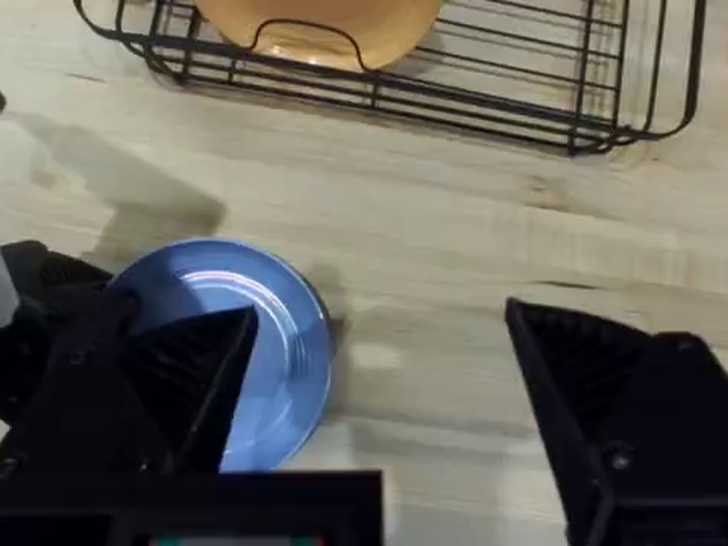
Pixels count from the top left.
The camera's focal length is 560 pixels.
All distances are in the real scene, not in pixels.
**Question:** Distance, pixel (546, 81) to pixel (329, 213)?
**Answer:** The distance is about 21.1 cm.

**Question:** So how far away from us is pixel (542, 46) in this picture?
**Answer:** I'd estimate 45.6 cm.

**Question:** camera to pixel (332, 342) distance pls
**Answer:** I'd say 41.9 cm.

